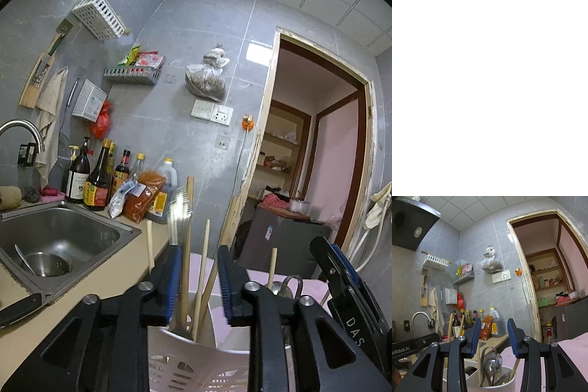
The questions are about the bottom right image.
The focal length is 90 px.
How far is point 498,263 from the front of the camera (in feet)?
2.589

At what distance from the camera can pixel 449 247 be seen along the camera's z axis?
3.399 feet

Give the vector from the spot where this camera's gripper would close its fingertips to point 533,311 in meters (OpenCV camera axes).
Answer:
(0.336, 0.093, 0.535)

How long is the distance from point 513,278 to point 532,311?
0.317m

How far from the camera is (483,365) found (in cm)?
12.0

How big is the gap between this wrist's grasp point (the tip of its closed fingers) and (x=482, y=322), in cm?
65.7

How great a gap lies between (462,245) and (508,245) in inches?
28.10

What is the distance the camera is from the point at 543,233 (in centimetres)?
145.2

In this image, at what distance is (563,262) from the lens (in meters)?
1.423

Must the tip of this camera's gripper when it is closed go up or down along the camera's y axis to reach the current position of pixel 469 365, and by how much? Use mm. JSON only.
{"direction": "down", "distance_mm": 108}

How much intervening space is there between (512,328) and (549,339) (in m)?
1.712

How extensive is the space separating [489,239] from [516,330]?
1090mm

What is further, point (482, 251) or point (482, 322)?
point (482, 251)

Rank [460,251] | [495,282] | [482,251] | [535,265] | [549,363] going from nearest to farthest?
[549,363], [495,282], [482,251], [460,251], [535,265]

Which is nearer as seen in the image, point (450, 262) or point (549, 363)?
point (549, 363)

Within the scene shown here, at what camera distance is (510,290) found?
77.0cm

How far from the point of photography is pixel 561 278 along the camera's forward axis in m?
1.567

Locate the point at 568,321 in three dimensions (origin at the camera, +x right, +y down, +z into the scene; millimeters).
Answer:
(894, 304, 737)

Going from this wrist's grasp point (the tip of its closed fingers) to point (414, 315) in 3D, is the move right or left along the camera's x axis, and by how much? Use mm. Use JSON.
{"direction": "left", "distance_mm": 494}

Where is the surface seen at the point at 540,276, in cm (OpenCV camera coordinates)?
(111.8, -38.5, 182.4)

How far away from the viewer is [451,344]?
6.8cm

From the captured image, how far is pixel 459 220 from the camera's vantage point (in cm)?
106.6

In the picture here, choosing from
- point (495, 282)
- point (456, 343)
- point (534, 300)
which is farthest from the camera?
point (495, 282)

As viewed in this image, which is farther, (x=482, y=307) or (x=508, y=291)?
(x=482, y=307)

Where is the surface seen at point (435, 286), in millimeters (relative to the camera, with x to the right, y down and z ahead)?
(-533, -77, 795)

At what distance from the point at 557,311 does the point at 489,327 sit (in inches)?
41.44

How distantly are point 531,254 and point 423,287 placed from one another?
2141mm
